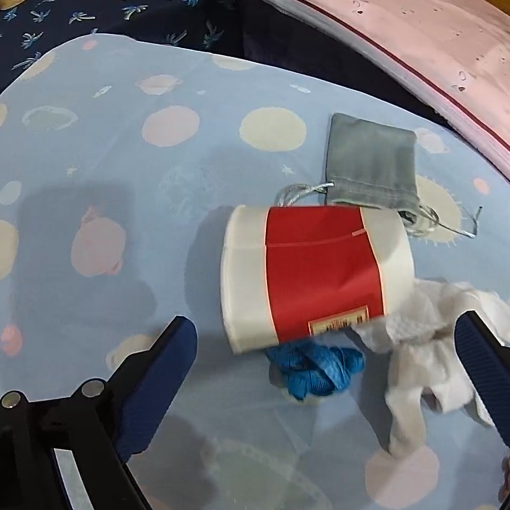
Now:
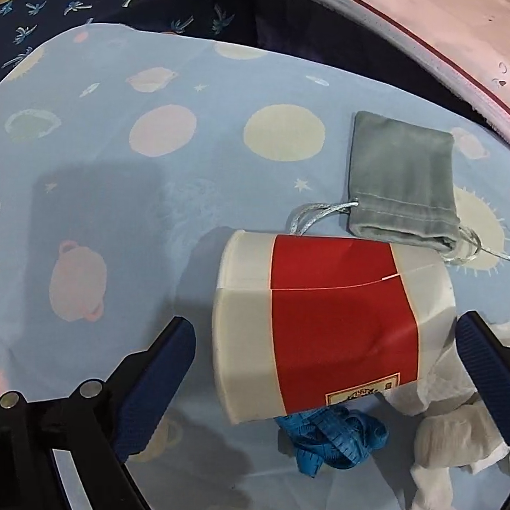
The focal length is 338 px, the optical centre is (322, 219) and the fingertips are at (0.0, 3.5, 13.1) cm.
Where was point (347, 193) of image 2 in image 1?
[325, 177]
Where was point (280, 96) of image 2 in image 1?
[269, 100]
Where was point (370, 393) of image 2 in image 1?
[346, 326]
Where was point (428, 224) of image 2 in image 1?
[392, 201]
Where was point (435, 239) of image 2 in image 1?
[398, 213]
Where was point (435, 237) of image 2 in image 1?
[398, 211]
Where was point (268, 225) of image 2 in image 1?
[261, 200]
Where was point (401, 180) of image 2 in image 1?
[370, 167]
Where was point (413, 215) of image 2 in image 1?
[379, 194]
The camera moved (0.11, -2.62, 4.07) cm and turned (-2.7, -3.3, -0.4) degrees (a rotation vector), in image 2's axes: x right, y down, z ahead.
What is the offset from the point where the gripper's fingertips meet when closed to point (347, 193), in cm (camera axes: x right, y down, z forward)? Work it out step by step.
Match in image 1: (325, 177)
Lens distortion: small
Without the rotation = (325, 177) rotated by (2.7, 3.3, 0.4) degrees = (345, 161)
Disparity in y = 161 - 193 = -32 px
Pixels from centre = 161 - 219 = -58 px
Depth = (focal length * move down - pixels from centre * move ahead) / disparity = (338 * (-2.62) - (-58) * 4.07) / (-32) = (-885.56 - (-236.06)) / (-32) = -649.5 / (-32) = 20.3 cm
Right of the camera = (x - centre x) * depth / focal length = (347 - 322) * 20.3 / 338 = 1.5 cm
Down from the camera = (y - centre y) * depth / focal length = (193 - 219) * 20.3 / 338 = -1.6 cm
From the fingertips = (right, down, depth) - fingertips = (1.5, -1.6, 20.3) - (0.0, 3.5, 13.1) = (1.5, -5.1, 7.2) cm
Would closing now pinch that exact spot? no
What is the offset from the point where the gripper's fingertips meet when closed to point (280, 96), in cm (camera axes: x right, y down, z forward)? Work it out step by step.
Match in image 1: (269, 100)
Lens distortion: small
Without the rotation = (269, 100) rotated by (2.7, 3.3, 0.4) degrees = (289, 82)
Disparity in y = 82 - 96 = -14 px
Pixels from centre = 82 - 219 = -137 px
Depth = (focal length * move down - pixels from centre * move ahead) / disparity = (338 * (-2.62) - (-137) * 4.07) / (-14) = (-885.56 - (-557.59)) / (-14) = -327.97 / (-14) = 23.4 cm
Right of the camera: about -3.1 cm
Down from the camera: about -9.0 cm
From the fingertips = (right, down, depth) - fingertips = (-3.1, -9.0, 23.4) - (0.0, 3.5, 13.1) = (-3.1, -12.5, 10.3) cm
Would closing now pinch that exact spot? no
